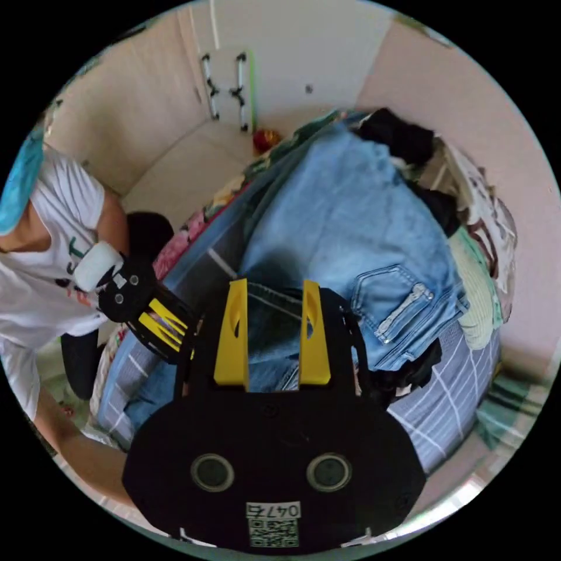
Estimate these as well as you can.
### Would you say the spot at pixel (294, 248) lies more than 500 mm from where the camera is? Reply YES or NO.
NO

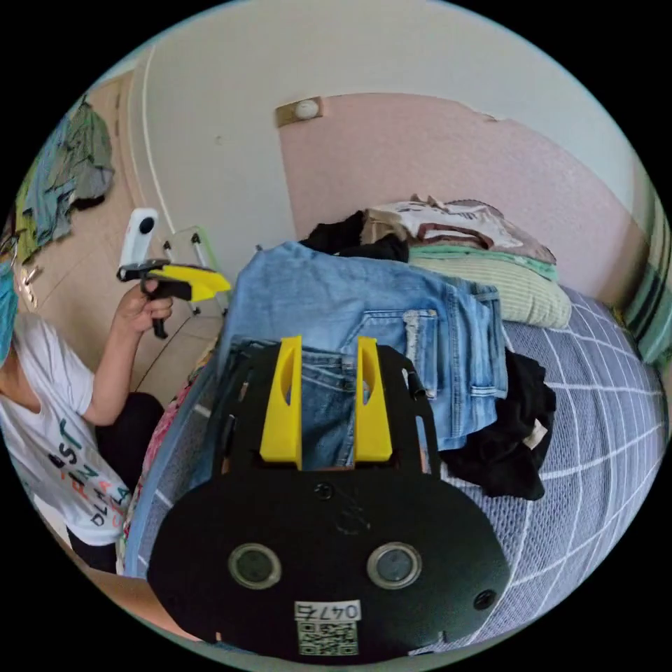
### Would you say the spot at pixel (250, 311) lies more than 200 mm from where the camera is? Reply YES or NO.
YES

